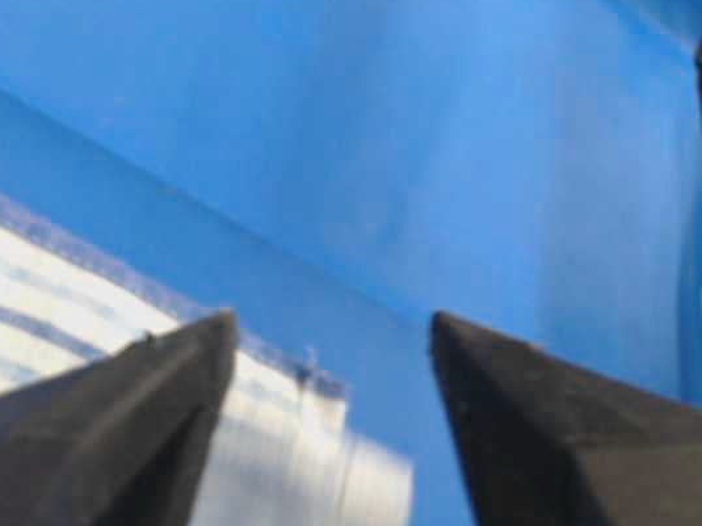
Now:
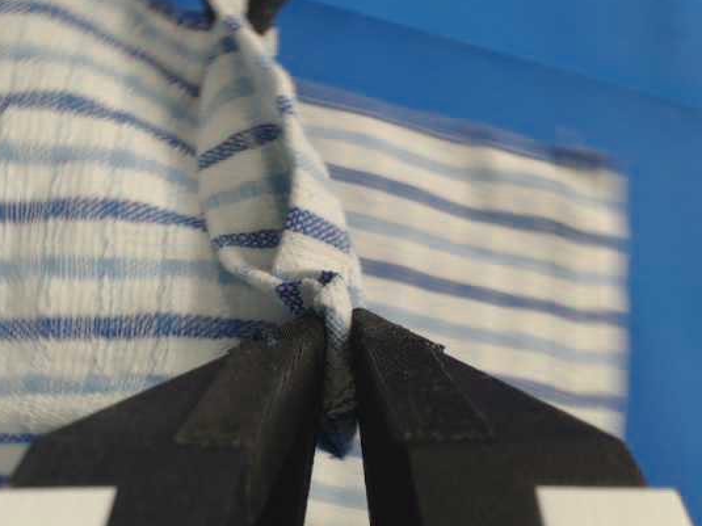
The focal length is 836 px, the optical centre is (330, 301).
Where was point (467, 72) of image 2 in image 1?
[240, 247]
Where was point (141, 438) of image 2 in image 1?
on the gripper
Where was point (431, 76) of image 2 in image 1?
[202, 243]
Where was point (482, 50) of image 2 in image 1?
[260, 228]
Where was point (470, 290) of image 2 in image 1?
hidden
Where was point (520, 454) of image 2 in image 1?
on the gripper
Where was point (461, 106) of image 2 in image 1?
[224, 281]
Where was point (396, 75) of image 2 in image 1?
[168, 233]
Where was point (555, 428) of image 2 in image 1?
on the gripper
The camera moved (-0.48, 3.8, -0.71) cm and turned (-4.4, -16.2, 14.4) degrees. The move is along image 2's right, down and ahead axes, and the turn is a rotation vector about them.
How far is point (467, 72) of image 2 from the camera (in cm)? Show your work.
Same point in image 1: (240, 247)
Lens distortion: small
Without the rotation = (240, 247) rotated by (4.4, 16.2, -14.4) degrees = (457, 176)
Shift in y = 176 − 72 = 104 px
Pixels from centre = 176 − 301 = -125 px
Depth = (focal length × move down − pixels from centre × move ahead) / shift = (836 × 3.8 − (-125) × (-0.71)) / 104 = (3176.8 − 88.75) / 104 = 3088.05 / 104 = 29.7 cm
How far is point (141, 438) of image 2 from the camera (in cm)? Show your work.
Same point in image 1: it moves with the camera, so can't triangulate
Depth by eye ≈ 9.8 cm
